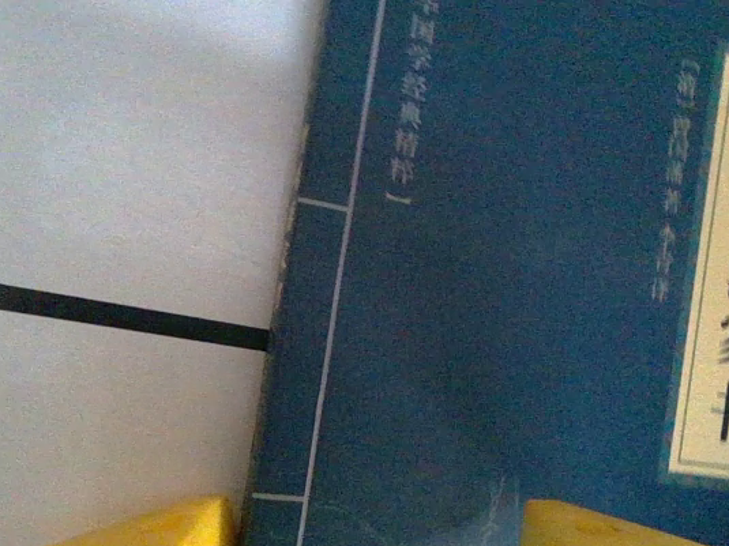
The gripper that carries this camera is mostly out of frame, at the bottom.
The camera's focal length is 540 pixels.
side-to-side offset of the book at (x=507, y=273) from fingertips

right 1.0 in

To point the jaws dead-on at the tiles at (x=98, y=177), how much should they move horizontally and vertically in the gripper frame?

left 1.8 in, up 2.2 in

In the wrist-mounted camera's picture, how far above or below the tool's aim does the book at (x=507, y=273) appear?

up 1.5 in

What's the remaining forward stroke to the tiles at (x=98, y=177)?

about 0.8 in

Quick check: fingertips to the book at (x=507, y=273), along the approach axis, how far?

about 1.0 in

